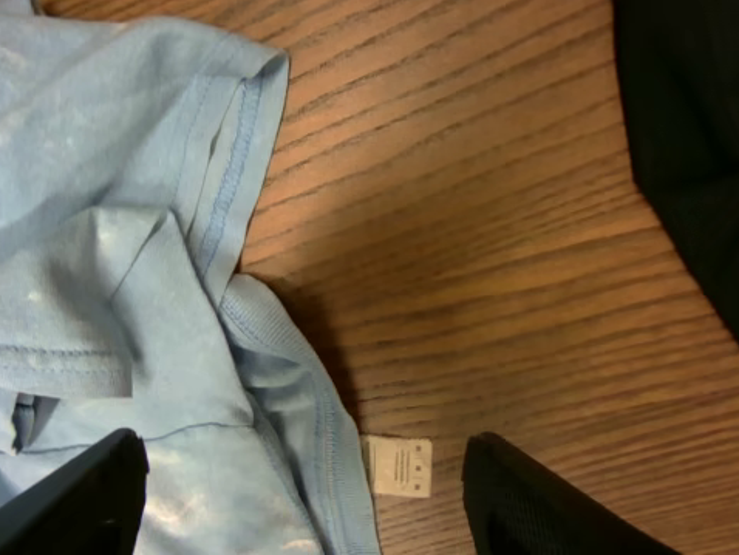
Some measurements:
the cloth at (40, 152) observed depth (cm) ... 16.8
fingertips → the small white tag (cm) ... 12.3
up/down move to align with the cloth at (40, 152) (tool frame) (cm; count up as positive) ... 3.9
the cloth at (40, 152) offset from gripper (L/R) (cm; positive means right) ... -8.9
